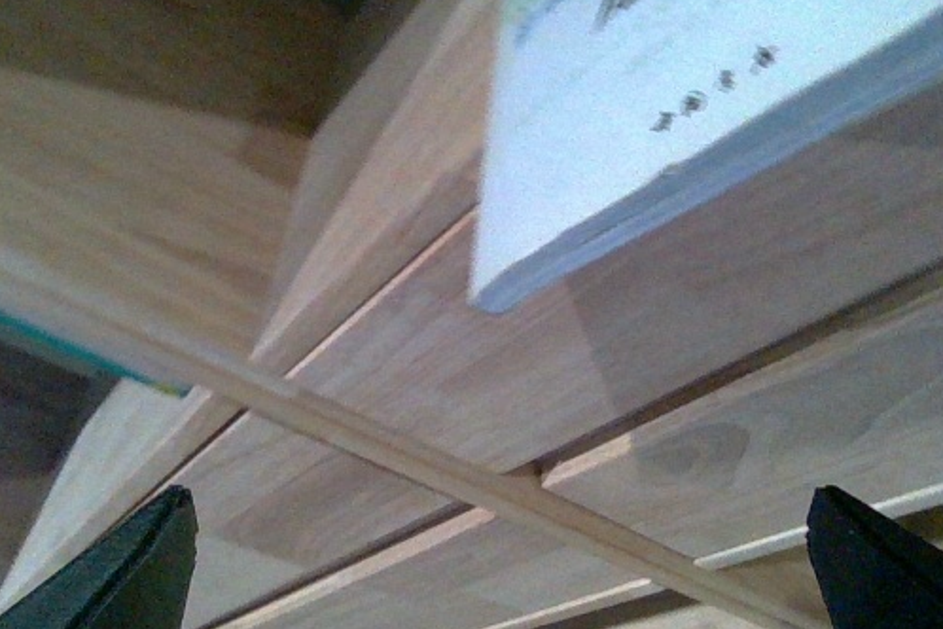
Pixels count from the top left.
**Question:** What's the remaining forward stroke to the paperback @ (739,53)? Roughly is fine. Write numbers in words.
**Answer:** Seven centimetres.

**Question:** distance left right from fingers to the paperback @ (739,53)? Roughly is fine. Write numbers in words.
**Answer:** Right by five centimetres.

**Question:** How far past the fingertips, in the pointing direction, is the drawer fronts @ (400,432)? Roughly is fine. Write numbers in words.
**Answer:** Twenty-three centimetres.

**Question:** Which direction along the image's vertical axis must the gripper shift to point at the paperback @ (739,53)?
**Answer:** Up.

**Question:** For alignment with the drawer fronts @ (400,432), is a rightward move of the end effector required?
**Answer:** No.

